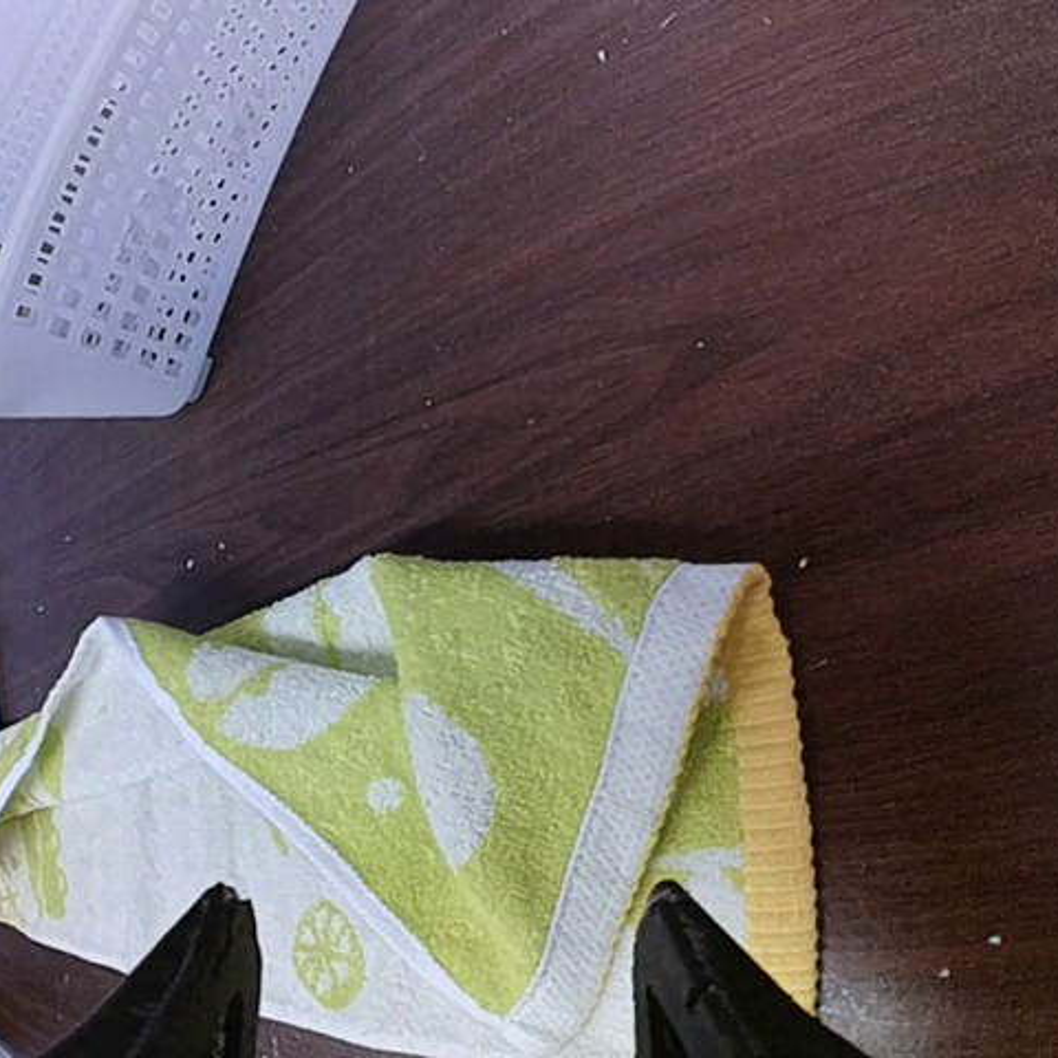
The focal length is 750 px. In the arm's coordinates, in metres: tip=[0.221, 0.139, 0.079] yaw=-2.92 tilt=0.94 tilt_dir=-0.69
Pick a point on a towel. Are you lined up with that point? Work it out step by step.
Towel: pixel (450, 765)
Where the gripper would land if lowered vertically: (635, 857)
Gap right in the image: about -0.037 m
Gap up in the image: about 0.020 m
Image right, in the arm's axes = (cos(yaw), sin(yaw)) = (cos(-2.92), sin(-2.92)) = (-0.976, -0.220)
Image up, in the arm's axes = (-sin(yaw), cos(yaw)) = (0.220, -0.976)
Move = gap right * image right + gap up * image up = -0.037 * (-0.976, -0.220) + 0.020 * (0.220, -0.976) = (0.041, -0.011) m
Goal = tip + move = (0.221, 0.139) + (0.041, -0.011) = (0.262, 0.128) m
Length of the move = sqrt(0.041^2 + (-0.011)^2) = 0.042 m
Lined up (within 0.02 m)? 0.042 >= 0.02, so no
